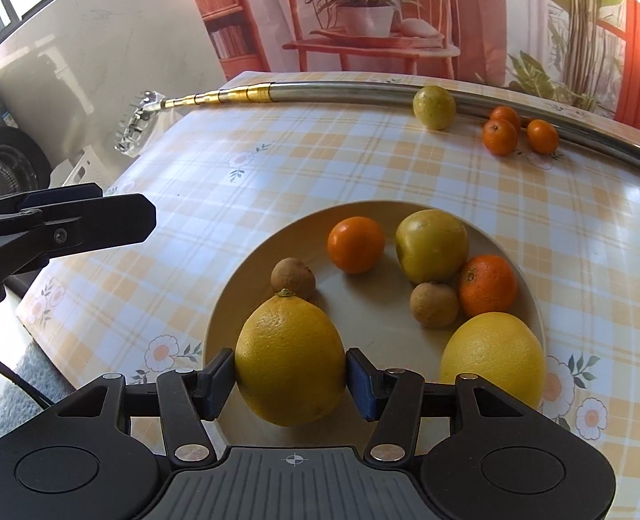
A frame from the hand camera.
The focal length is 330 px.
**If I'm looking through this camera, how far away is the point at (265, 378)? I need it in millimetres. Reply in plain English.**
From the lens, the point at (265, 378) is about 116 mm away.

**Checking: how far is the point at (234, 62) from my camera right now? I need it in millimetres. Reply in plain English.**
Measured from the camera, the point at (234, 62) is 890 mm away.

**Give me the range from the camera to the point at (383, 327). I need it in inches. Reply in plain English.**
The point at (383, 327) has a depth from the camera of 7.8 in.

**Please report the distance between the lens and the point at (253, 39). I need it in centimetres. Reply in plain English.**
The range from the camera to the point at (253, 39) is 79.6 cm.

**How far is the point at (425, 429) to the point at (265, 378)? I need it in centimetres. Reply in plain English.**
As the crow flies, the point at (425, 429) to the point at (265, 378) is 9.0 cm.

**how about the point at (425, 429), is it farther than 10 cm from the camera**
Yep.

